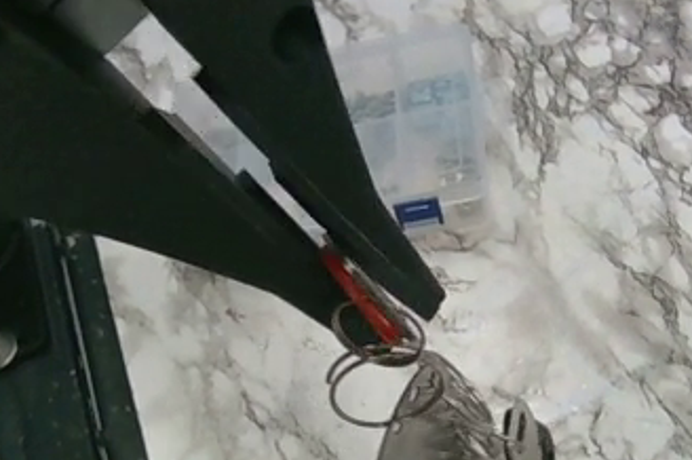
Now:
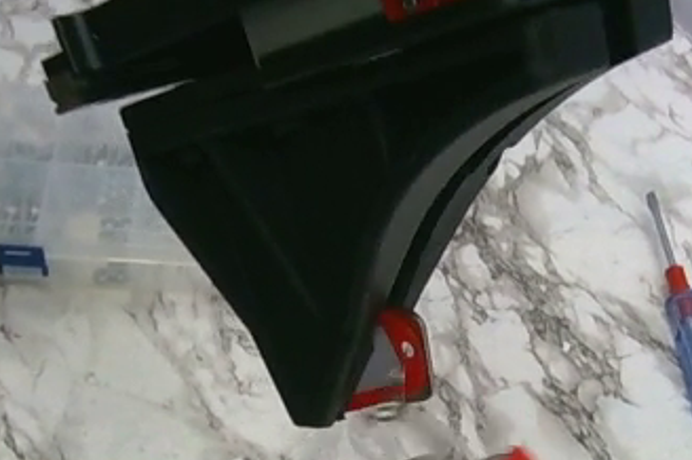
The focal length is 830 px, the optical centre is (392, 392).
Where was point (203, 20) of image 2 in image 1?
moved
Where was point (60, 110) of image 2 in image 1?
moved
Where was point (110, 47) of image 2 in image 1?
moved
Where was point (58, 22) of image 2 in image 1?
moved
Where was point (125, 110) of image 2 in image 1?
moved
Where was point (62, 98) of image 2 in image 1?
moved
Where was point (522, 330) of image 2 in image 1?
out of view
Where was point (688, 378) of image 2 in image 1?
out of view
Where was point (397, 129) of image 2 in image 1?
moved
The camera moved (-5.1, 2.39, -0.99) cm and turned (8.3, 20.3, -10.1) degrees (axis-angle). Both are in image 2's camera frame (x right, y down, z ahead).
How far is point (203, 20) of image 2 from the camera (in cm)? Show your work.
Match in image 1: it moved, so can't triangulate
Depth by eye ≈ 13.5 cm
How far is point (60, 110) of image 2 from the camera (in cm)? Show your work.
Match in image 1: it moved, so can't triangulate
Depth by eye ≈ 15.4 cm
